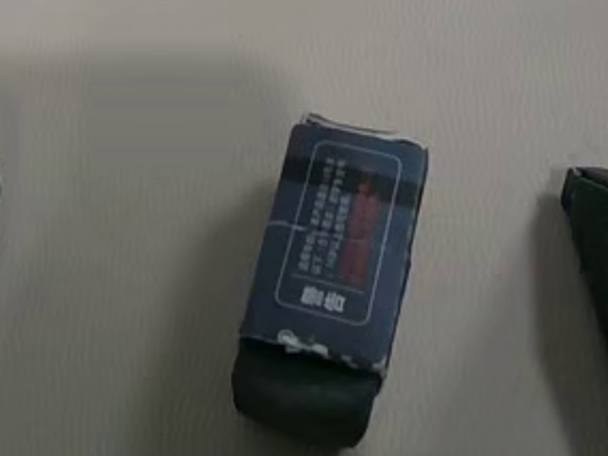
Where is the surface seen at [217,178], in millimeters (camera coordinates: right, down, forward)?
(-12, -7, 111)

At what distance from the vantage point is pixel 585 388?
101 millimetres

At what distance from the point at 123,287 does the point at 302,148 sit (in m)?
0.030

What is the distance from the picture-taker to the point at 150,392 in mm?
101

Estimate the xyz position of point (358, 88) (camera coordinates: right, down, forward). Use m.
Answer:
(0.007, -0.019, 0.114)

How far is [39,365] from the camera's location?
103 mm

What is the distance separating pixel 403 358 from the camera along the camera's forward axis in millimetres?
103

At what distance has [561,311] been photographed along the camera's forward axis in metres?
0.104

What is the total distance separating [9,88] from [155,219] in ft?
0.103

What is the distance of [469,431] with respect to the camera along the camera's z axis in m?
0.099

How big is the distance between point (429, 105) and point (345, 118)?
0.037ft

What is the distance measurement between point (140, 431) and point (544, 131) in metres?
0.063

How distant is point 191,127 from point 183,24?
0.65 inches

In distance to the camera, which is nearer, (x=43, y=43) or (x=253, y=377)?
(x=253, y=377)

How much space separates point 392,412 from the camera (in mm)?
101

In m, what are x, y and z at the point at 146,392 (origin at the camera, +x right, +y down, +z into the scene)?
(-0.019, 0.019, 0.101)

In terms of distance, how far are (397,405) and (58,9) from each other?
0.073 m

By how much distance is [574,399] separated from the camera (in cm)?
10.1

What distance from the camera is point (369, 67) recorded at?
115 millimetres
